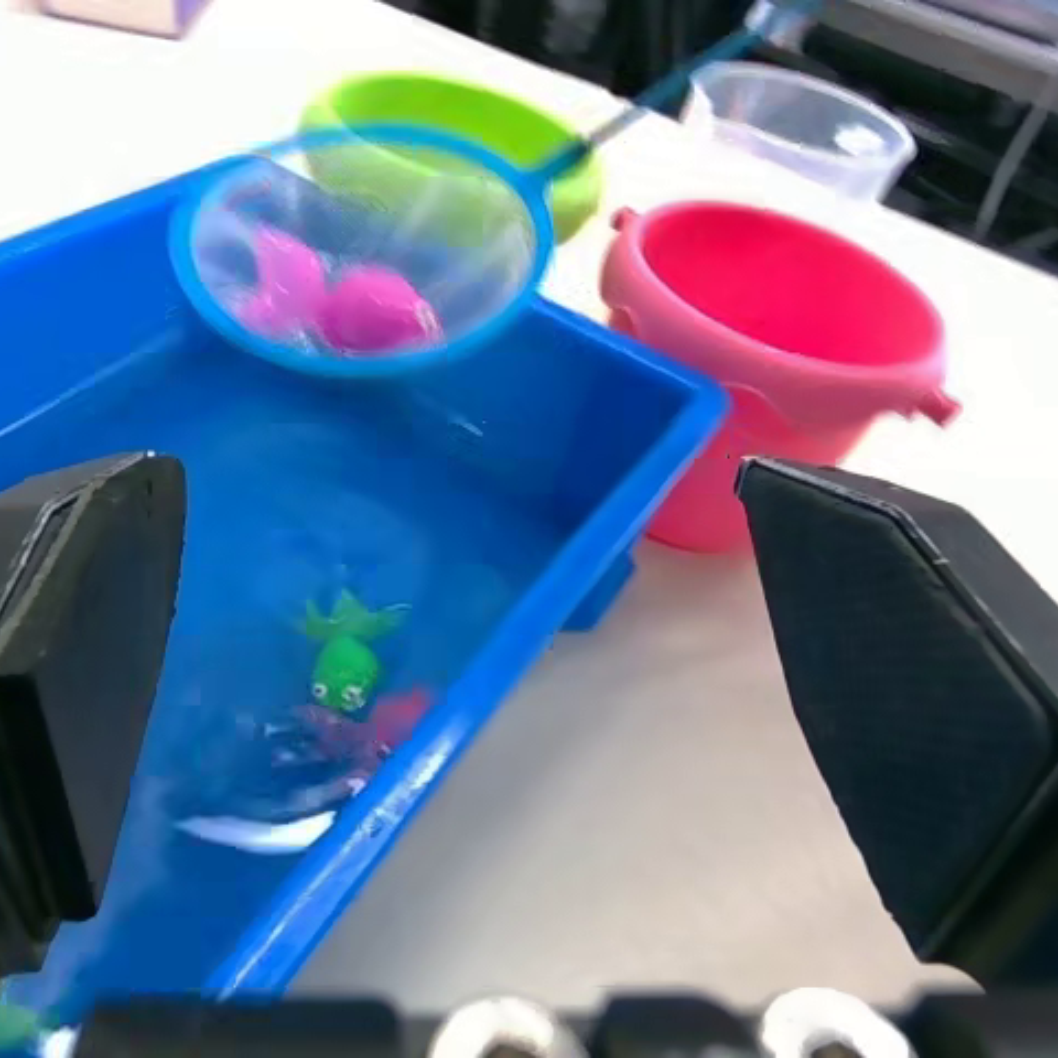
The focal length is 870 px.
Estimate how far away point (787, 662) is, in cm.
9.1
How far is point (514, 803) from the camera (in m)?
0.218
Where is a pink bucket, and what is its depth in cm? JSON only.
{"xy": [816, 336], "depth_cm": 32.4}
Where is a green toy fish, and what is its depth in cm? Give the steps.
Pixel: (347, 666)
Edge pixels: (305, 633), (379, 662)
Apparent size = √((379 - 305)² + (662 - 633)²) = 79 px
Actual size ≈ 2.2 cm
Depth = focal length · actual size / apparent size = 870 · 2.2 / 79 = 24.2 cm
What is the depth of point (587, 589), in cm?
19.3
